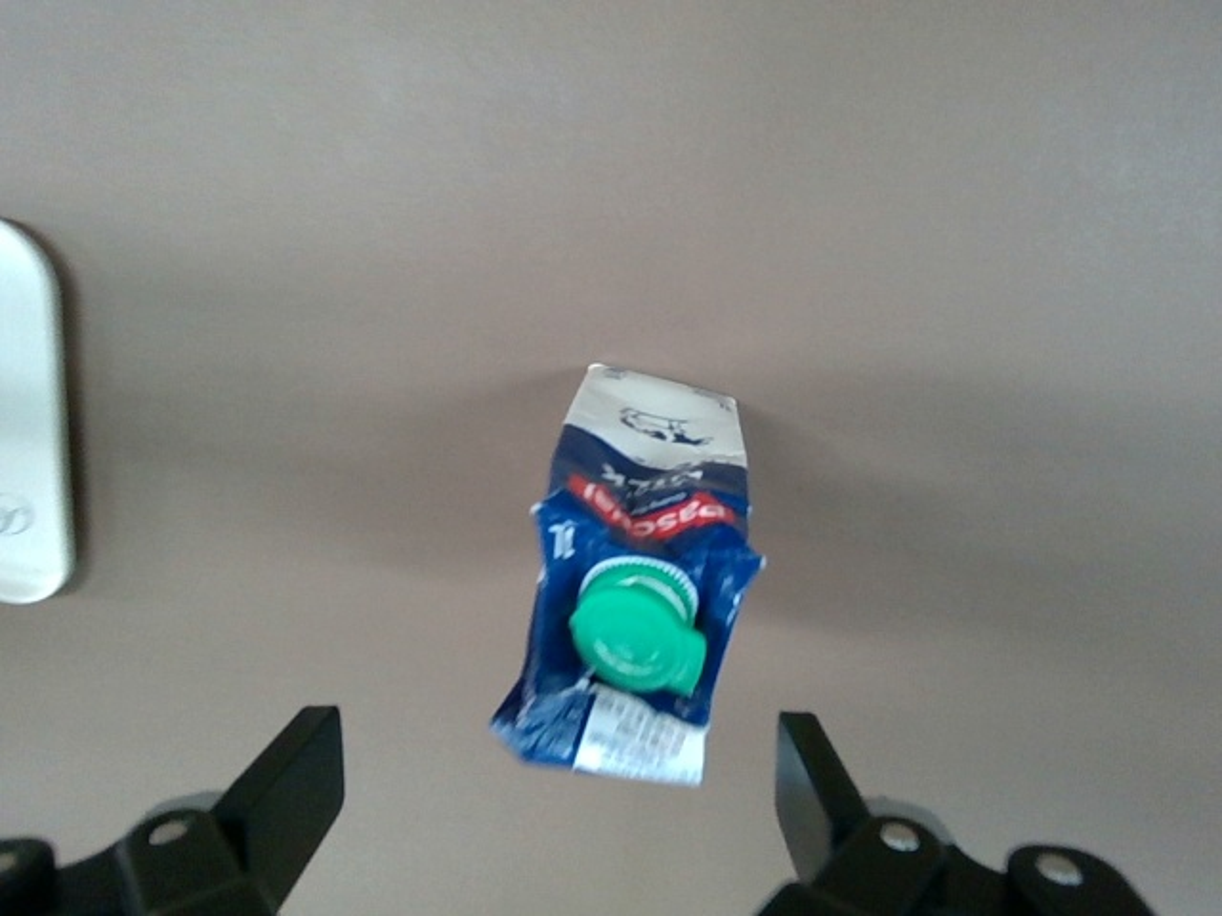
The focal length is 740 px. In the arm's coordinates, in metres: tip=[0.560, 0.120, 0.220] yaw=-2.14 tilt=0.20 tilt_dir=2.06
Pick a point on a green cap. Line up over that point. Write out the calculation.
Green cap: pixel (634, 619)
Going straight down, the gripper lands at: (584, 654)
Gap right in the picture ≈ 0.013 m
Gap up in the picture ≈ 0.011 m
Picture right, in the arm's axes = (cos(yaw), sin(yaw)) = (cos(-2.14), sin(-2.14)) = (-0.539, -0.842)
Picture up, in the arm's axes = (-sin(yaw), cos(yaw)) = (0.842, -0.539)
Move = gap right × picture right + gap up × picture up = 0.013 × (-0.539, -0.842) + 0.011 × (0.842, -0.539) = (0.002, -0.017) m
New position = tip + move = (0.560, 0.120) + (0.002, -0.017) = (0.562, 0.103) m
Distance to move = √(0.002² + (-0.017)²) = 0.017 m
Already lined up (within 0.02 m)? 0.017 < 0.02, so yes
